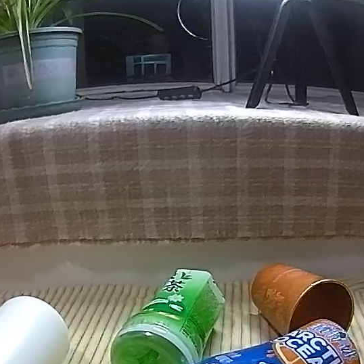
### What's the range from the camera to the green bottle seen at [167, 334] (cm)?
27.4 centimeters

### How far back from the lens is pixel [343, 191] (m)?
0.426 meters

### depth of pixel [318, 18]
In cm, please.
46.5 centimeters

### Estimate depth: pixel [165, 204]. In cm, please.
43.3 centimeters

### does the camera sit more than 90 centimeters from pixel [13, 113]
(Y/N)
N

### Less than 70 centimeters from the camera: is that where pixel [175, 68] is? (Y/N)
N

